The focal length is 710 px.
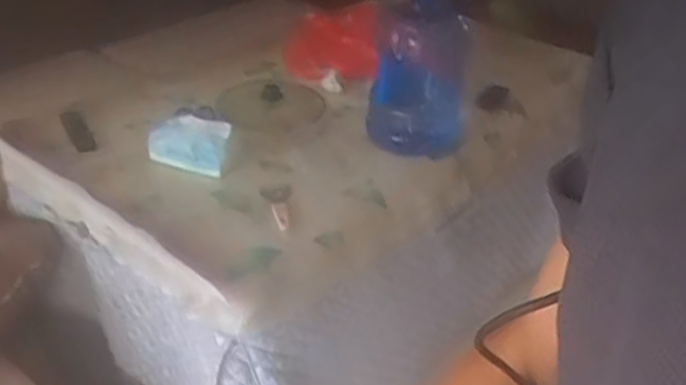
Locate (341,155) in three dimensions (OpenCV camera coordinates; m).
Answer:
(-0.004, -0.085, 1.617)

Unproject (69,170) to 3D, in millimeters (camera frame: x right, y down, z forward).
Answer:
(-546, -45, 1451)

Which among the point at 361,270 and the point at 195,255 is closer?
the point at 195,255

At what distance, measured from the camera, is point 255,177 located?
1.458 metres

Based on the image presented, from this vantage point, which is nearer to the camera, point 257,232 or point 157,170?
point 257,232

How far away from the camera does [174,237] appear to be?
4.129 ft

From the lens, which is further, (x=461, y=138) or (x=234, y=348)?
(x=461, y=138)

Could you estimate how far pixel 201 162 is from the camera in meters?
1.463

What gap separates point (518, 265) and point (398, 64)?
69.9 centimetres

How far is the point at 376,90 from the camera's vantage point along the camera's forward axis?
5.006 feet

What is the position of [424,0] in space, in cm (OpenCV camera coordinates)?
(16.3, -38.3, 141.3)

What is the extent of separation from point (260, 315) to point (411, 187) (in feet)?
1.430

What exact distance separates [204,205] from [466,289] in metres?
0.716

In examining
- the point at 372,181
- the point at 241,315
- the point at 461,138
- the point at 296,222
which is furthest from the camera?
the point at 461,138

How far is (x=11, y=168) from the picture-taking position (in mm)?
1496

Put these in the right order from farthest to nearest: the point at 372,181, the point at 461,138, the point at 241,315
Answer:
1. the point at 461,138
2. the point at 372,181
3. the point at 241,315

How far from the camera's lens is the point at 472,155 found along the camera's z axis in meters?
1.658

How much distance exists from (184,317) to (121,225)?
0.223 m

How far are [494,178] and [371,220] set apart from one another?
0.485 meters

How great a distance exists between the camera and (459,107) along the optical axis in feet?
5.264

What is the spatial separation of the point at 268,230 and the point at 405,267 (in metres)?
0.389

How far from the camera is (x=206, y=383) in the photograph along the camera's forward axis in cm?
126.2

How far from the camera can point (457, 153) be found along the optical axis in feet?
5.308
